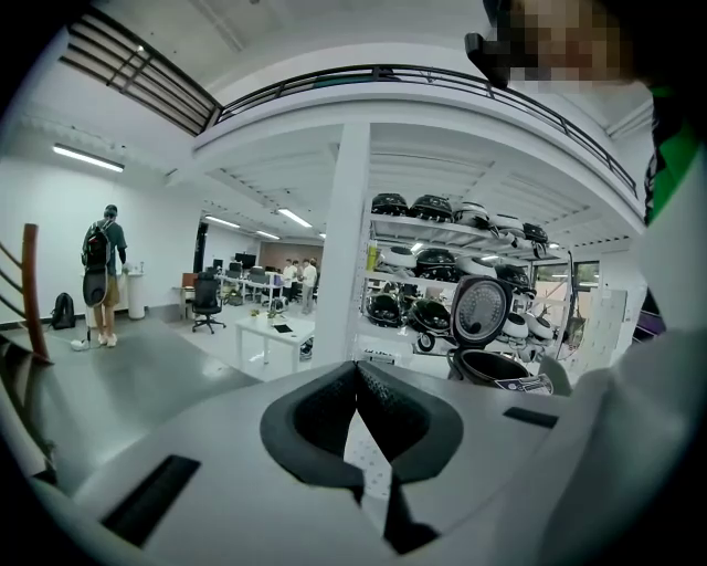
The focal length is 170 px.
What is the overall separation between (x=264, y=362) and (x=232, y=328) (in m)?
1.545

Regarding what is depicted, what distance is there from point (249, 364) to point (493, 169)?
4.119m

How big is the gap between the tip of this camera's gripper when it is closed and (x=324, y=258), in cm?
107.4

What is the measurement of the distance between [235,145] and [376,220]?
180.6 cm

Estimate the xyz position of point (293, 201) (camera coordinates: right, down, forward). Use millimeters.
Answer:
(-1399, -1903, 3555)

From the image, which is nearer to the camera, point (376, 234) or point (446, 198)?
point (376, 234)

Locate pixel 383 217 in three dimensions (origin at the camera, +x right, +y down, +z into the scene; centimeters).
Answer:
(22.4, -48.1, 116.0)

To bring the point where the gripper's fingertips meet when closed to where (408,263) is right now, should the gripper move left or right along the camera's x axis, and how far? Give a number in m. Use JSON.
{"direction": "right", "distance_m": 0.396}

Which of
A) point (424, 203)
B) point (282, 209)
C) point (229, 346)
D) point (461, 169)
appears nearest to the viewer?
point (424, 203)

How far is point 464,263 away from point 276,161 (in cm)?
271.5

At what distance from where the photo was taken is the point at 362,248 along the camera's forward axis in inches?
47.48

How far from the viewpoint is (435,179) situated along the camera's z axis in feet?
6.714

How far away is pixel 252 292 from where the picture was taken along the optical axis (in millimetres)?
5695

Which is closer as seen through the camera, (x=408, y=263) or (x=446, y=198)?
(x=408, y=263)

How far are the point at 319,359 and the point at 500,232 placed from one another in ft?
5.531

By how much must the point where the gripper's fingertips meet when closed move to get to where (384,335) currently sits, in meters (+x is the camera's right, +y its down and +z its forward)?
(0.232, 0.344, 1.107)

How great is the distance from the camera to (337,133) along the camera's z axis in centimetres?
120.8

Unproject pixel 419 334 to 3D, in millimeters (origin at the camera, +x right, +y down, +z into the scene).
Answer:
(500, 390, 1186)

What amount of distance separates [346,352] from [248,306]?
188.23 inches

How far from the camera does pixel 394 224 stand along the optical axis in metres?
1.296

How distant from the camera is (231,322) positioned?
3.335 m

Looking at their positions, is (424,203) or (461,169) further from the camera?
(461,169)

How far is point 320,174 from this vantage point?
235.1 cm

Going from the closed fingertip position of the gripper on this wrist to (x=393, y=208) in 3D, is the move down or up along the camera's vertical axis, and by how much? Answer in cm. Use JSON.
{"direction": "up", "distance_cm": 59.0}

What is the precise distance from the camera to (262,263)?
538.2 centimetres

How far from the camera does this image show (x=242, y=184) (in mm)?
2604

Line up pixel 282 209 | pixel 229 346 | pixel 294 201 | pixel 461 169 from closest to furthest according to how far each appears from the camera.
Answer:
pixel 461 169, pixel 229 346, pixel 282 209, pixel 294 201
